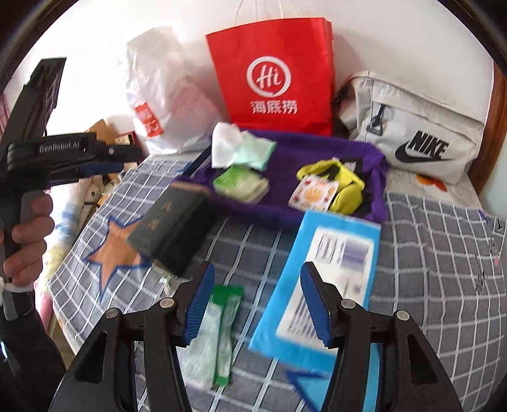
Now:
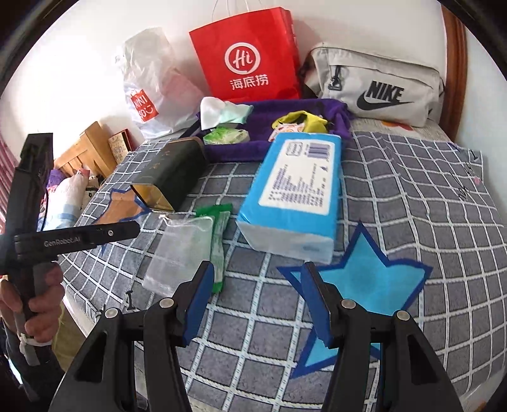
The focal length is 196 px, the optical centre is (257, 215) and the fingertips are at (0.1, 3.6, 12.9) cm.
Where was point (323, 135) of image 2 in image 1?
[361, 226]
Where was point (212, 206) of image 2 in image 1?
[220, 285]
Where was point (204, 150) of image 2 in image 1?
[213, 204]
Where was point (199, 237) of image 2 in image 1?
[205, 326]
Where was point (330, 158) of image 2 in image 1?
[365, 269]
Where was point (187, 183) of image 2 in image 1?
[192, 244]
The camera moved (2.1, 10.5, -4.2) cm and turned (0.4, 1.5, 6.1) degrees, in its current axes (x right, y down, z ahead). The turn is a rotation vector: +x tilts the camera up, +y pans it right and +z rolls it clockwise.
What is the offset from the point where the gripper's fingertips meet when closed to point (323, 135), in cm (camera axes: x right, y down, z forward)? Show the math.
Match in image 1: (361, 226)
Lens distortion: too large to triangulate
Depth ≈ 22.9 cm
Right of the camera ≈ 8.5 cm
Down from the camera ≈ -10.4 cm
Offset = (right, down, depth) − fingertips = (8.5, -10.4, 22.9) − (0.1, 3.6, 12.9) = (8.4, -14.0, 10.0) cm
Between the fingers? no
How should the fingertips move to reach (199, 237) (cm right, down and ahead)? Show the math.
Match in image 1: (205, 326)
Lens distortion: too large to triangulate
Depth ≈ 23.1 cm
Right of the camera ≈ -7.1 cm
Down from the camera ≈ 2.7 cm
Offset = (right, down, depth) − fingertips = (-7.1, 2.7, 23.1) − (0.1, 3.6, 12.9) = (-7.2, -0.9, 10.2) cm
Between the fingers? no
